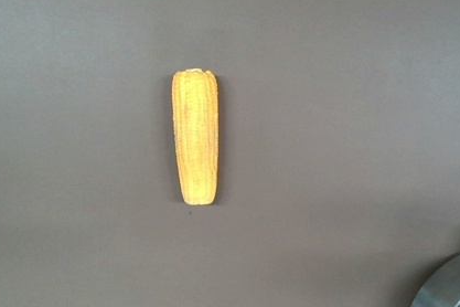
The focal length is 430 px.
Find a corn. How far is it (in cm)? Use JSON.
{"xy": [194, 88], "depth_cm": 46.2}
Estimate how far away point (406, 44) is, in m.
0.51
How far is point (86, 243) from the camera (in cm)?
53.4
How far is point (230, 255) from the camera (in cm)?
54.8
